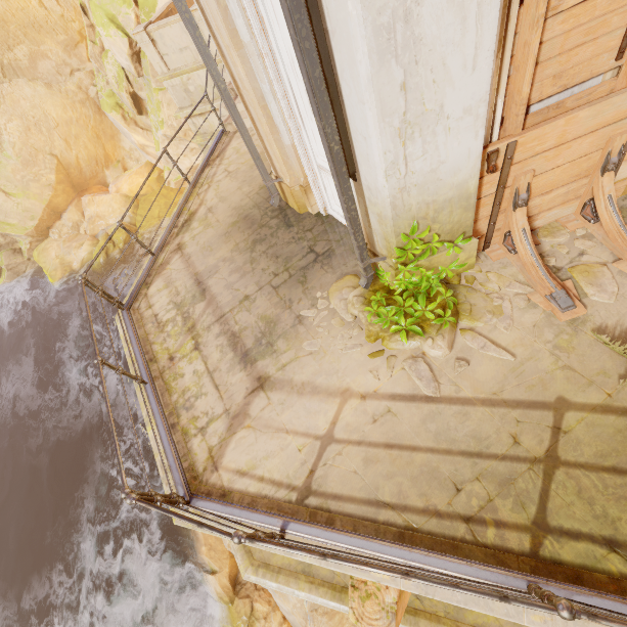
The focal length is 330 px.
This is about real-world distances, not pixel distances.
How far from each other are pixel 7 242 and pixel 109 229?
287 inches

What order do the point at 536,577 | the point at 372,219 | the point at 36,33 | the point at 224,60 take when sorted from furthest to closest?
the point at 36,33 → the point at 224,60 → the point at 372,219 → the point at 536,577

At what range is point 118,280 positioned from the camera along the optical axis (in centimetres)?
2254

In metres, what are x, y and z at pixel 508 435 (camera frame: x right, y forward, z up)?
(2.02, 3.37, -1.26)

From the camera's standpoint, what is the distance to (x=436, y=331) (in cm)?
400

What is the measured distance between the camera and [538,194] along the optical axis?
4.00 meters

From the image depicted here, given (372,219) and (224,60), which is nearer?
(372,219)

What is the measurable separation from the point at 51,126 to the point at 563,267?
27392mm

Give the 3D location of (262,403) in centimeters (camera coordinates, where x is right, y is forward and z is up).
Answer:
(-69, 442, -121)

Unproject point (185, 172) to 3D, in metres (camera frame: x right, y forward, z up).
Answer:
(-8.45, 21.69, 9.32)

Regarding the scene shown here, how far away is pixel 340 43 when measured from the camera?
2383 millimetres

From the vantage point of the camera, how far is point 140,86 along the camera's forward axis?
18.1 metres

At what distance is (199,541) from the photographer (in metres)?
11.3

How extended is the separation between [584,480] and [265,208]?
20.6 ft

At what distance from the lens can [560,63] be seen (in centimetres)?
307

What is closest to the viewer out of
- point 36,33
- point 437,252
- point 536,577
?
point 536,577

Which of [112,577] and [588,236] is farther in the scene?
[112,577]

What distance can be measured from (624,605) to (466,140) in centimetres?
395

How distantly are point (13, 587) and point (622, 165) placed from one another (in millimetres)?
22720

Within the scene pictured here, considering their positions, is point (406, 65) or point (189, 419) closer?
point (406, 65)

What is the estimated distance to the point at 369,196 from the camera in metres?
3.52

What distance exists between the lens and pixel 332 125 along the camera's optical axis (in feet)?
9.08

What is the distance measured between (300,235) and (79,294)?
2368 centimetres
